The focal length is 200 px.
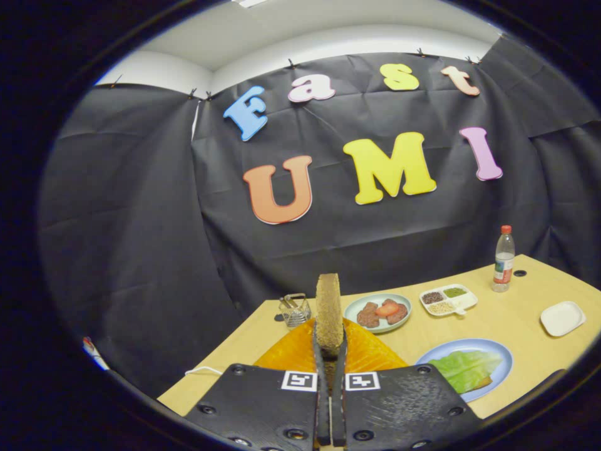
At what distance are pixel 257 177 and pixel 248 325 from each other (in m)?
0.70

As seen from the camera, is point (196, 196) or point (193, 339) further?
point (196, 196)

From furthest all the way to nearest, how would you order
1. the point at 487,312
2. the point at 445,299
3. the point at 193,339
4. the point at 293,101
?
the point at 293,101 > the point at 193,339 > the point at 445,299 > the point at 487,312

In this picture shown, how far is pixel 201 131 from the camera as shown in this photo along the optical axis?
0.89 meters

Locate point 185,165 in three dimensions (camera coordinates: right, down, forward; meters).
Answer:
(-0.585, -0.331, 0.833)

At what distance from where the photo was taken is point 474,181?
0.63 m

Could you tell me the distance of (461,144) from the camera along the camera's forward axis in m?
0.63

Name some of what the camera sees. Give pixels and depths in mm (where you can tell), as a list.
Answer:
- blue plate (506, 363)
- small white square dish (561, 317)
- thin white cable (202, 369)
- pale wooden table (508, 326)
- white divided tray (449, 300): 424 mm
- clear bottle (503, 259)

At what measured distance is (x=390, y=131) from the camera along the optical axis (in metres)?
0.73

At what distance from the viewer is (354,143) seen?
2.555ft

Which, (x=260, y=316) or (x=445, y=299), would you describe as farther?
(x=260, y=316)

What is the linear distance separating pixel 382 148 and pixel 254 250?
758 millimetres

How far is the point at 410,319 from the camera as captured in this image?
42.8cm

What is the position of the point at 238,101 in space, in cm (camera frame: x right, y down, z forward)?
(-38.8, -78.2, 87.3)

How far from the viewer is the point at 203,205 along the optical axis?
88.7 centimetres

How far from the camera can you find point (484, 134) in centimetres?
56.6

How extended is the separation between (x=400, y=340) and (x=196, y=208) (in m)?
0.98

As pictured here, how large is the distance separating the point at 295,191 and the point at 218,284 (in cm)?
61.0
